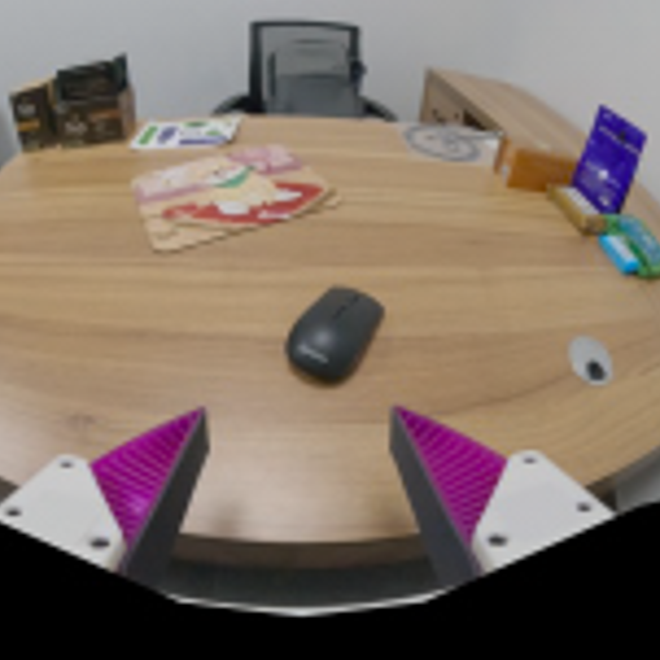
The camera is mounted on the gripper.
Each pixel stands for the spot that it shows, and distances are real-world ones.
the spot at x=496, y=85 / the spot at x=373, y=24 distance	65 cm
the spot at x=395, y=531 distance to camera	24 cm
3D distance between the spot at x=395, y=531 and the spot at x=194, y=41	193 cm
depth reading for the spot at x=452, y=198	53 cm
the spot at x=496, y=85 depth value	120 cm
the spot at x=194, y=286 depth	37 cm
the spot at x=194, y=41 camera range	132 cm
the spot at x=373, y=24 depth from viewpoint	134 cm
